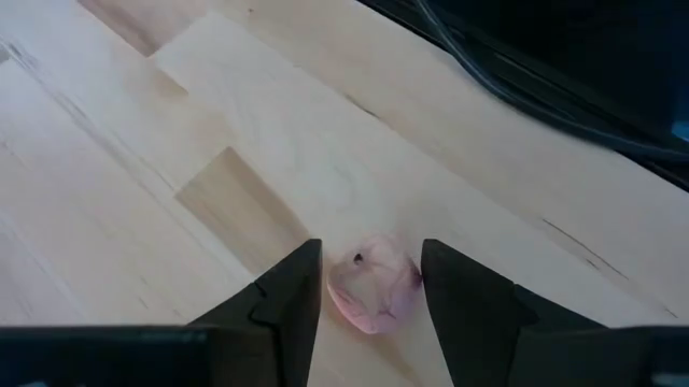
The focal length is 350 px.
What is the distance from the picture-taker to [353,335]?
12.4cm

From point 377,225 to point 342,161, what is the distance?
31 millimetres

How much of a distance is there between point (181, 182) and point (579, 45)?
193 mm

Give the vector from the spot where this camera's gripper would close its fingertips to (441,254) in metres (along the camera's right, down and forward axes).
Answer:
(0.015, -0.004, -0.017)

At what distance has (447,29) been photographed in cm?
16.8

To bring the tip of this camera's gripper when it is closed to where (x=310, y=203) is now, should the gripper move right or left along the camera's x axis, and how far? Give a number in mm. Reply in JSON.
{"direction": "left", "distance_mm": 25}

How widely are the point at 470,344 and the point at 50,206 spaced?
0.564ft

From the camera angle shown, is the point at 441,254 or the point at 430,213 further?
the point at 430,213

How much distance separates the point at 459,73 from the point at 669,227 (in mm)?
105

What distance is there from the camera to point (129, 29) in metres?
0.18

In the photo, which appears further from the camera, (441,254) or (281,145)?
(281,145)

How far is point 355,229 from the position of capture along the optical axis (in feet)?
0.45

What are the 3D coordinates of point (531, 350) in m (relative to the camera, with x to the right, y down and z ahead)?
(0.029, 0.025, 0.055)

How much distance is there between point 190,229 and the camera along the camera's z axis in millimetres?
141

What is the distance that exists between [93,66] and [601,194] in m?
0.24

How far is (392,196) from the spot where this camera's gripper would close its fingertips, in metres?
0.04

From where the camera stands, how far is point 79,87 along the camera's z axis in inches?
6.70

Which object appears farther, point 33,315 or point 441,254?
point 33,315

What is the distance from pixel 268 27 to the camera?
0.18m

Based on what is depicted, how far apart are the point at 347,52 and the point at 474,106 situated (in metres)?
0.07

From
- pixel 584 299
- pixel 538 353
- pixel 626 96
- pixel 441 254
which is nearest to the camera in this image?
pixel 538 353

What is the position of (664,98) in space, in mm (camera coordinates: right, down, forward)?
(138, -43, 150)

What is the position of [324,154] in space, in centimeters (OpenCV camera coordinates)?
(-1.0, -1.8, 15.1)

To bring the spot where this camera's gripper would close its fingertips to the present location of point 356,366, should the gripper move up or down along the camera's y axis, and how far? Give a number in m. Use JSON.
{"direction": "down", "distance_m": 0.040}

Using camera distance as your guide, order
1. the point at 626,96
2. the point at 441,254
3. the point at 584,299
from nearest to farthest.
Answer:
the point at 441,254 → the point at 584,299 → the point at 626,96

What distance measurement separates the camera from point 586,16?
169mm

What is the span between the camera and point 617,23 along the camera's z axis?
16.7cm
